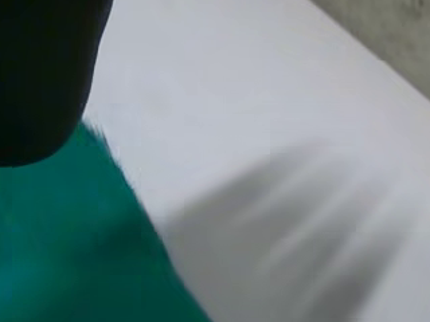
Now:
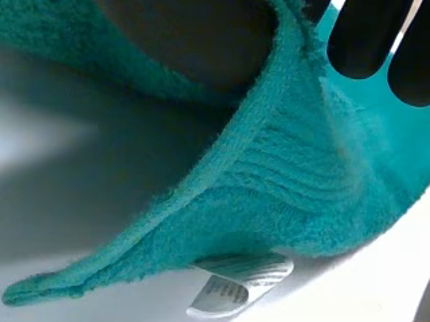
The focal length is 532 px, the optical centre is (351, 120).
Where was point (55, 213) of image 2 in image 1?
out of view
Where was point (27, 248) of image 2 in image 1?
out of view
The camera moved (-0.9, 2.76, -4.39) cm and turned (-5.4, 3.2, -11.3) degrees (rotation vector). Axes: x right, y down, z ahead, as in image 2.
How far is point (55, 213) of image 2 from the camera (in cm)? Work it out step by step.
Same point in image 1: out of view, so can't triangulate
Depth: about 17.2 cm
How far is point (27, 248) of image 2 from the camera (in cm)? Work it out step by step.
Same point in image 1: out of view, so can't triangulate
Depth: about 16.0 cm
